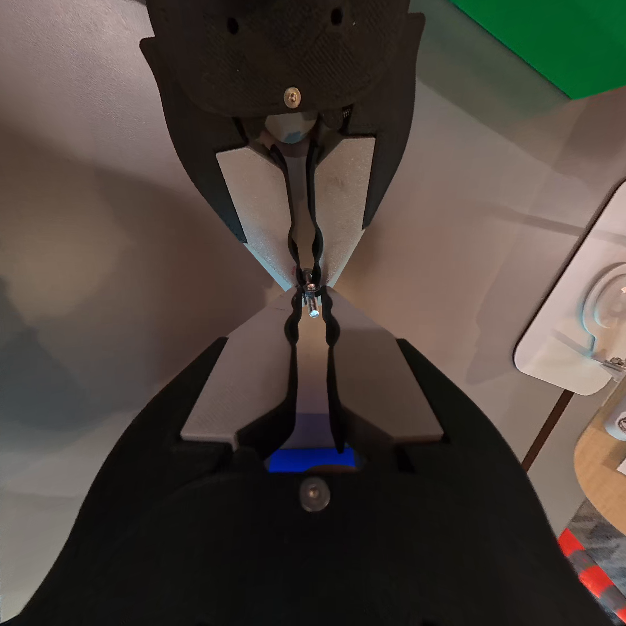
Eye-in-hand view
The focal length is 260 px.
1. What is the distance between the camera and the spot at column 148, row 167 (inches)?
Looks like 7.1 inches.
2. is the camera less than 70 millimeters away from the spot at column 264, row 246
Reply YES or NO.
NO.
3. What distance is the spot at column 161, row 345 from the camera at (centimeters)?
Roughly 21.9 centimeters.
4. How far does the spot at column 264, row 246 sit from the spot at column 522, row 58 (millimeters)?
~258 millimeters
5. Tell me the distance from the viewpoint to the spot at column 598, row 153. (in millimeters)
243 millimeters, roughly.
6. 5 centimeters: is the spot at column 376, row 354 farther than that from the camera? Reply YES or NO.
YES.
